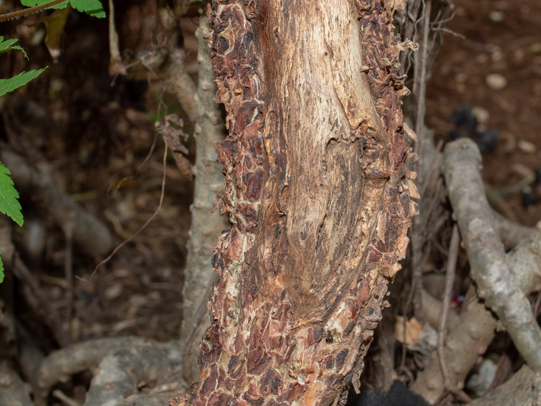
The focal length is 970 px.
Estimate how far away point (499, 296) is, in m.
0.564
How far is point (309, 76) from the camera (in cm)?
44.7
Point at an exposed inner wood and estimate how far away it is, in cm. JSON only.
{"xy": [313, 105], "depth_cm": 44.7}
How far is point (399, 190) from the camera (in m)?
0.466
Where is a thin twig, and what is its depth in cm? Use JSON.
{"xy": [446, 311], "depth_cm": 60.3}
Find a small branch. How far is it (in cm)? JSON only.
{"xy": [491, 257], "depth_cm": 57.3}
